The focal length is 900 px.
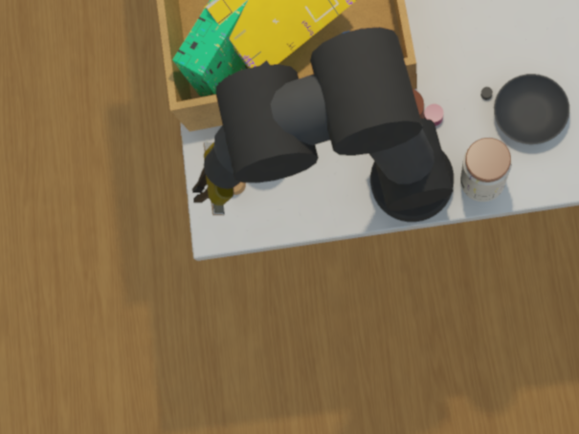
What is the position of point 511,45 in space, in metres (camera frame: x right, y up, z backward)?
(0.374, 0.289, -1.511)

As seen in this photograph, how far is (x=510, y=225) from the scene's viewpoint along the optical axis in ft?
7.34

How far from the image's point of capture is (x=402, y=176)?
1271 millimetres

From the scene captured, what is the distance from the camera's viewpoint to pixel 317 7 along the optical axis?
1.45m

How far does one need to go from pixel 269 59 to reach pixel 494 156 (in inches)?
15.43

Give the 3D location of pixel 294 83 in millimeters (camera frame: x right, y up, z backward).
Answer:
(6, 155, -1040)

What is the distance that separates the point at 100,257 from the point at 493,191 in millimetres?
1289

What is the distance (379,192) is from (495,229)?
2.841 ft

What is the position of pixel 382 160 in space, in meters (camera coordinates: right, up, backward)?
(0.122, 0.075, -1.180)

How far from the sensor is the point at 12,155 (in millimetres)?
2475

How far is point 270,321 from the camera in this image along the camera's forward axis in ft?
7.48

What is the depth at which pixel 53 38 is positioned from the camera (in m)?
2.53

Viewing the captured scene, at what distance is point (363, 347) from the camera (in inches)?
87.87

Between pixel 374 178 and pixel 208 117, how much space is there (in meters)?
0.30

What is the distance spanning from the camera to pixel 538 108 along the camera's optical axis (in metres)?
1.48

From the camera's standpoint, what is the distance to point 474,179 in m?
1.35

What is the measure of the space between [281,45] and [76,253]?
1.16 metres

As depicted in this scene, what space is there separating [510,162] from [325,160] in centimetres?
32.7
